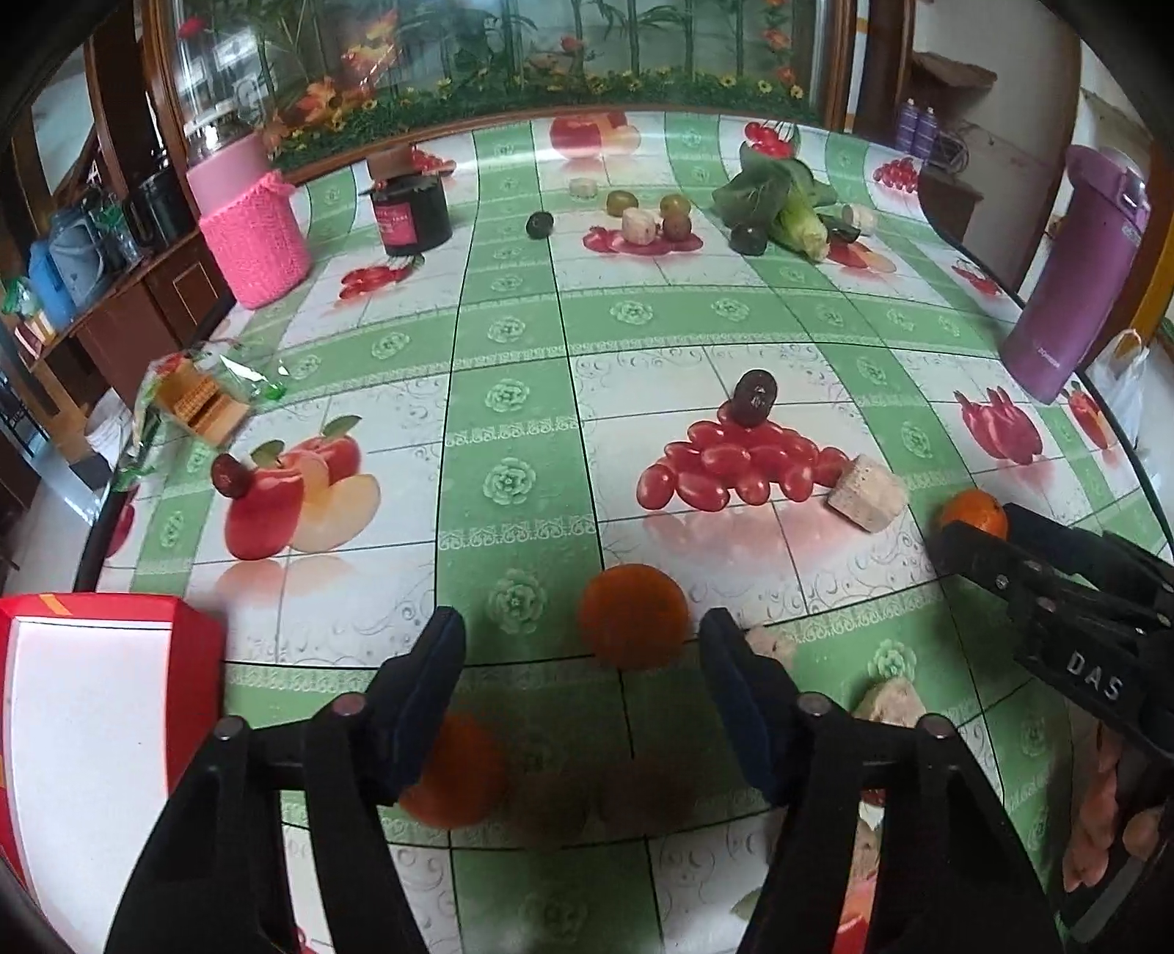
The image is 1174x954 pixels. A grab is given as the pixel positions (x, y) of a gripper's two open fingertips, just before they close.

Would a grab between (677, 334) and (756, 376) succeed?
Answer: No

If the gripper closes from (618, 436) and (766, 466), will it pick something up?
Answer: No

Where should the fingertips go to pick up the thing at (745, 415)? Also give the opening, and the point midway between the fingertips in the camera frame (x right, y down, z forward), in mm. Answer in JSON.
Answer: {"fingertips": [[708, 393], [792, 424]], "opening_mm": 40, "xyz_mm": [72, -38, 183]}

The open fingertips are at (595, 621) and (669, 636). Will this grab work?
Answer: No

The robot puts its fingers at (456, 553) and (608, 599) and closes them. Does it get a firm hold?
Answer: No

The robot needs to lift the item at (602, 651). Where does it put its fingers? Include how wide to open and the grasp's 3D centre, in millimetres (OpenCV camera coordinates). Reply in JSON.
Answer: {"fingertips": [[547, 610], [717, 645]], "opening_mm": 53, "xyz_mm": [15, 40, 133]}

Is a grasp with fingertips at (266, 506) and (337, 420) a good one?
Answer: No

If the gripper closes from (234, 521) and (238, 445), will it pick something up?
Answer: Yes

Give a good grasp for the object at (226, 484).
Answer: [[209, 511], [259, 452]]

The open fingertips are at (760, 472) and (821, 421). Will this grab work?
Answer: No

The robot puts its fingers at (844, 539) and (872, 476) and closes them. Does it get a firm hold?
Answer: Yes

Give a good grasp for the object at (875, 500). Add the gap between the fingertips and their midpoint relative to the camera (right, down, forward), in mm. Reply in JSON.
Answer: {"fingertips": [[834, 562], [884, 463]], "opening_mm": 60, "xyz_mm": [109, 5, 152]}

